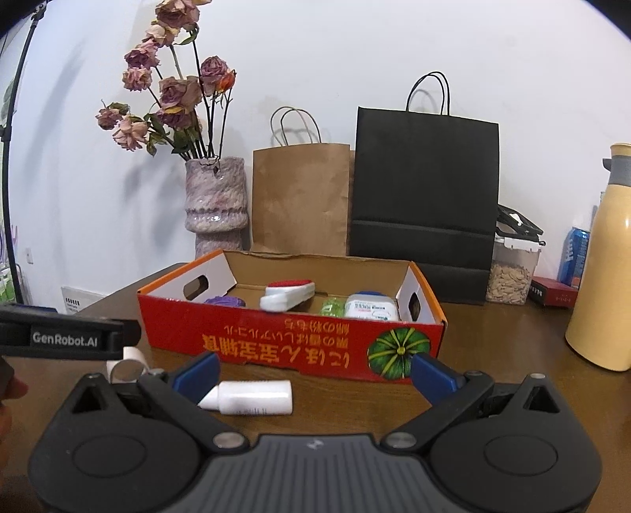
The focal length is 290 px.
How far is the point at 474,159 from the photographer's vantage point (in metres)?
0.408

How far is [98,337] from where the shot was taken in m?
0.109

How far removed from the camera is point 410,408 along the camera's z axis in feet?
0.789

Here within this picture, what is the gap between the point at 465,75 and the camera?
1.446ft

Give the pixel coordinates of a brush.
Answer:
(287,295)

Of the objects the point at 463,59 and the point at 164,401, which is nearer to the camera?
the point at 164,401

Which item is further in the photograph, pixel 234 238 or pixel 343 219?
pixel 234 238

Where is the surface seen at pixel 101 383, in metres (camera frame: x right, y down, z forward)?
(-0.066, 0.030, 0.067)

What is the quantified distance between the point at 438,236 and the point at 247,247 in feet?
1.379

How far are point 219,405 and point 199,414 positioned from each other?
0.576 ft

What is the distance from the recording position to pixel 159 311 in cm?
29.2

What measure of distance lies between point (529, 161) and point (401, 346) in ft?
1.784

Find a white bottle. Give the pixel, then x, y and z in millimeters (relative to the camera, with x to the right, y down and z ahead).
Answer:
(252,397), at (-51, 90, 217)

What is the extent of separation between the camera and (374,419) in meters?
0.230

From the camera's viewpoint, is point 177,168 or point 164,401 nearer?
point 164,401

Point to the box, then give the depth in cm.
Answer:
(291, 347), 27.7 cm

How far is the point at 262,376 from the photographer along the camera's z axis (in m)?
0.282

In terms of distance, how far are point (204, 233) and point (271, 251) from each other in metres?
0.142

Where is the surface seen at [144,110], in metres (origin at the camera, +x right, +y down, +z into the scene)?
(-0.481, -0.487, 0.607)

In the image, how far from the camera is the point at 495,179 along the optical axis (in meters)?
0.406
